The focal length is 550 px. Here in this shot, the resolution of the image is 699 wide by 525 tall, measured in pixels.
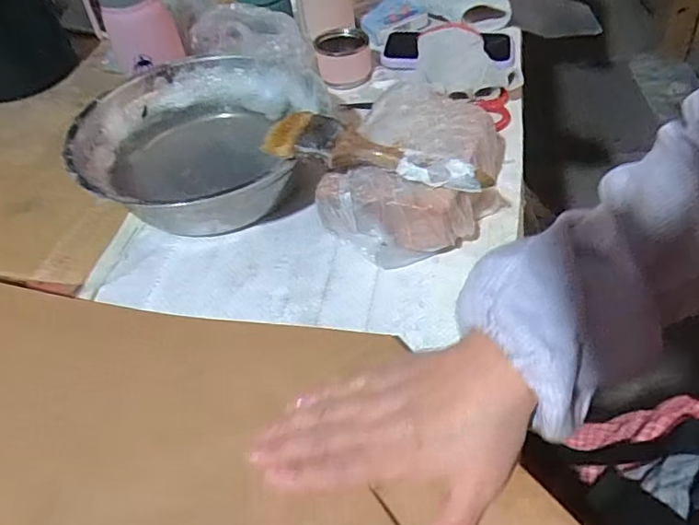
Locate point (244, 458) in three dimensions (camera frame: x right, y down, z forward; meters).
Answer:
(-0.064, 0.120, 0.337)

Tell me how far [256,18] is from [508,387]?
0.51 meters

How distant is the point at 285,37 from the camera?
1.998ft

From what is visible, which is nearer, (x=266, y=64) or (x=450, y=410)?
(x=450, y=410)

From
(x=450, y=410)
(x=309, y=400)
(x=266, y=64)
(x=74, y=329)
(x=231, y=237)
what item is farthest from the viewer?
(x=266, y=64)

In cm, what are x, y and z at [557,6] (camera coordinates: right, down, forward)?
(27.7, -34.0, 73.3)

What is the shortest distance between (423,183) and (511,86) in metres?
0.23

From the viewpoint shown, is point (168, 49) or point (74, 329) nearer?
point (74, 329)

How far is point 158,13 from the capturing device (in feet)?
1.94

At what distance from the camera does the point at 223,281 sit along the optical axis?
1.500ft

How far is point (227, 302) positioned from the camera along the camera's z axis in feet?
1.45

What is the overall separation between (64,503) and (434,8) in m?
0.68

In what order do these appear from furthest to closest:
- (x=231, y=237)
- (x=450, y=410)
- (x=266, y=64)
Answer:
1. (x=266, y=64)
2. (x=231, y=237)
3. (x=450, y=410)

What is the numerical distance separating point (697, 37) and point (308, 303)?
1980mm

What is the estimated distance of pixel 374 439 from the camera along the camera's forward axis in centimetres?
31.6

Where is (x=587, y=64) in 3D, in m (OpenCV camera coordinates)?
(0.794, -0.662, 1.839)

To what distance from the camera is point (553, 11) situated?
0.73m

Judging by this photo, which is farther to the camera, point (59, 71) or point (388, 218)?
point (59, 71)

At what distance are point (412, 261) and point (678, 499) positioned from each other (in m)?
0.23

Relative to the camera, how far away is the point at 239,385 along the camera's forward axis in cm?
37.5

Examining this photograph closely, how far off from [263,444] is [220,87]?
1.284 ft

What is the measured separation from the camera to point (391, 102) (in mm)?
513

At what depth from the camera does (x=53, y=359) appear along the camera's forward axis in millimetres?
399
